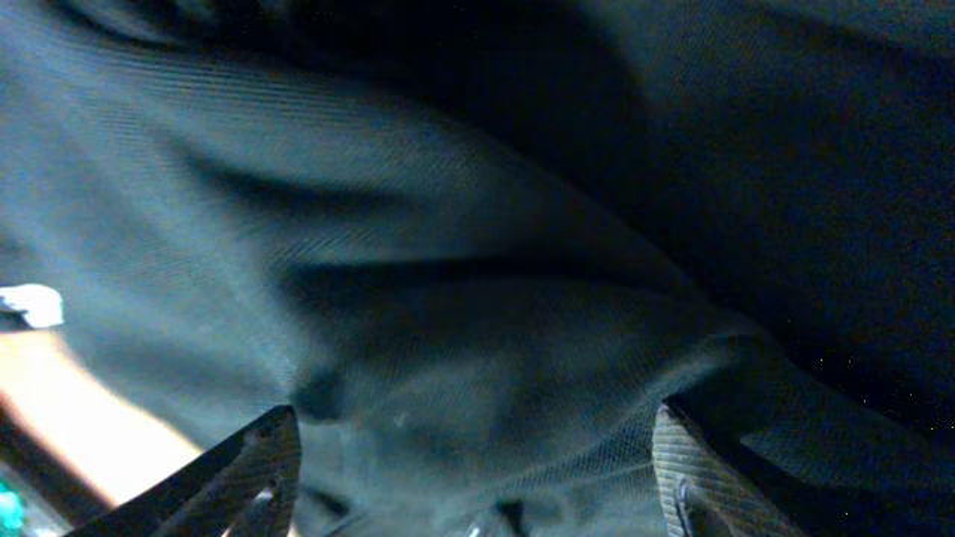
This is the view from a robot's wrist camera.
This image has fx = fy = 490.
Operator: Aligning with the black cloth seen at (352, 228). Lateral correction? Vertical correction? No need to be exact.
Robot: 3 cm left, 3 cm up
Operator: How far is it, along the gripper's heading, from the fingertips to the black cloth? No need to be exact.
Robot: 3 cm
